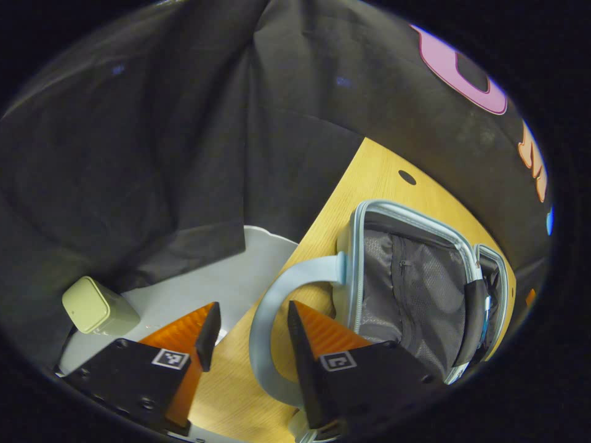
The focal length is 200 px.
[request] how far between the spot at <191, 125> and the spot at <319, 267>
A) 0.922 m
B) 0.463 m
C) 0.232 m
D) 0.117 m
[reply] B) 0.463 m
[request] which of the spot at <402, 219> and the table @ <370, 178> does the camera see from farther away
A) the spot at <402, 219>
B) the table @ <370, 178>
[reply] B) the table @ <370, 178>
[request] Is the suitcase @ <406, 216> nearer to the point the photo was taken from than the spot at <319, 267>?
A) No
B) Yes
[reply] A) No
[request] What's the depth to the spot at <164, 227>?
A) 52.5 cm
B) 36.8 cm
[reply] A) 52.5 cm
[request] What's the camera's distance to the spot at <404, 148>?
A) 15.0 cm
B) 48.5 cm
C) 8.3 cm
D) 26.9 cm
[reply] B) 48.5 cm
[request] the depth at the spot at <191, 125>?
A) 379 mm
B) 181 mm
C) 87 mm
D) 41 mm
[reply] A) 379 mm
